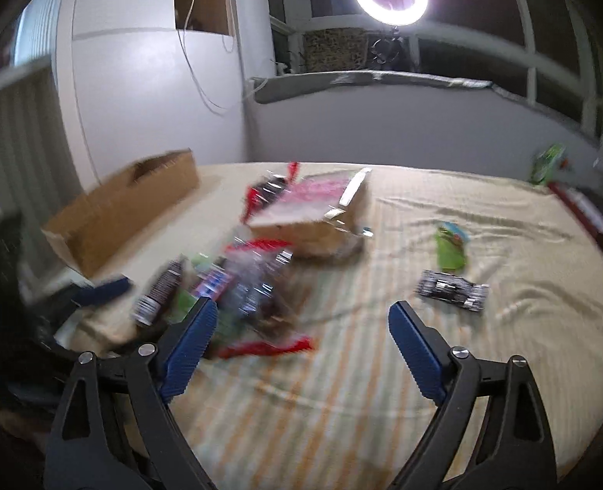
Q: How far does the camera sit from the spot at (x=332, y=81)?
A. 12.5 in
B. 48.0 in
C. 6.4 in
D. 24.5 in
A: D.
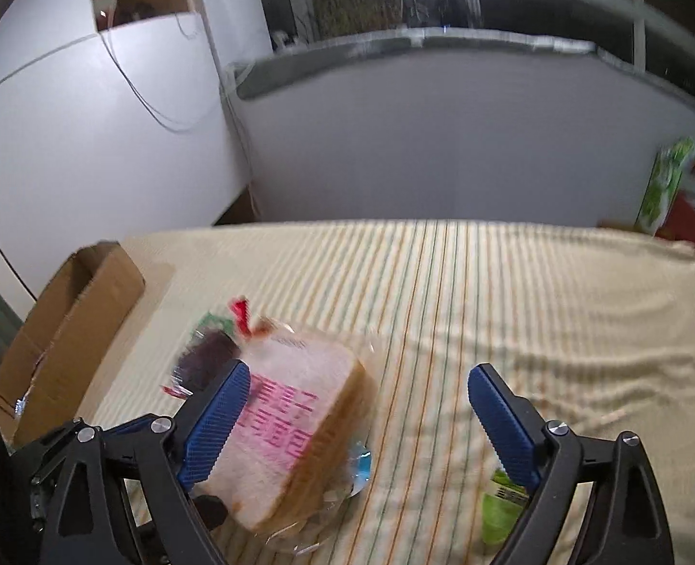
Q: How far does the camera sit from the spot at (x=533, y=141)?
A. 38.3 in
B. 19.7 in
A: B.
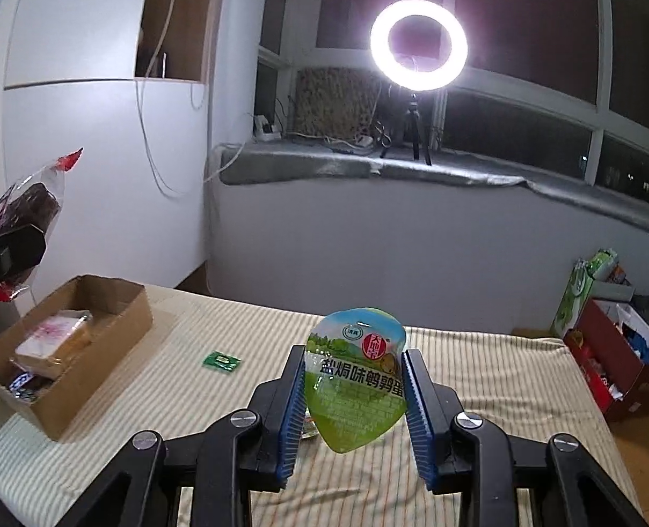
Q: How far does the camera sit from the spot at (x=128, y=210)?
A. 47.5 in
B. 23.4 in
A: B.
